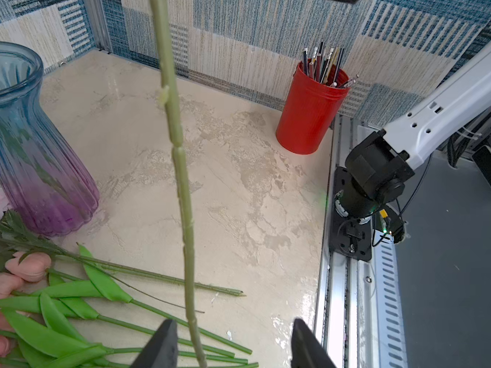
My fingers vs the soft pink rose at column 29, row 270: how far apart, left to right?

left by 25.7 centimetres

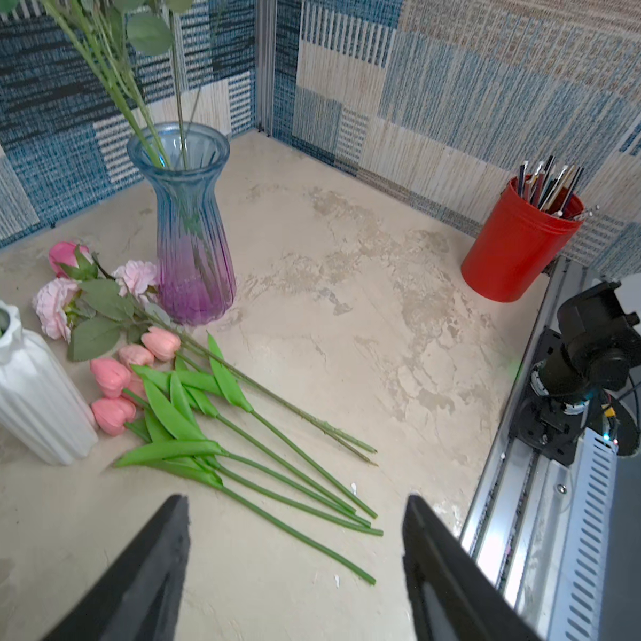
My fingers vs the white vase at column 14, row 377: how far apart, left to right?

left by 21.0 centimetres

